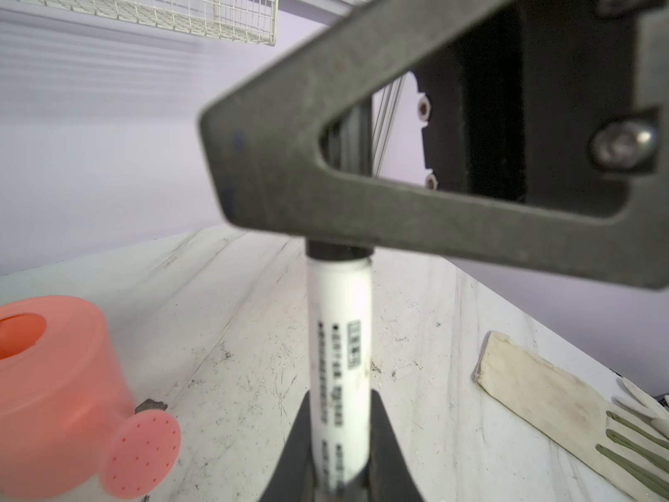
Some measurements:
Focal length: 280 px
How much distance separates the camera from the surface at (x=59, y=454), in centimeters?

It's roughly 21.6 cm from the lens.

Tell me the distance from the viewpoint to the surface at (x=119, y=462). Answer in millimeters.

The surface at (x=119, y=462) sits about 166 mm away.

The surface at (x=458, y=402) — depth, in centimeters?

Close to 36.8 cm.

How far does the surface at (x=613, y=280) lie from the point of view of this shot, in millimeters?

It's roughly 48 mm from the lens.

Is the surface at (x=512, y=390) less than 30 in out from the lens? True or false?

True.

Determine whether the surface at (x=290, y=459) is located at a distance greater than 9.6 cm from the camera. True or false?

False.

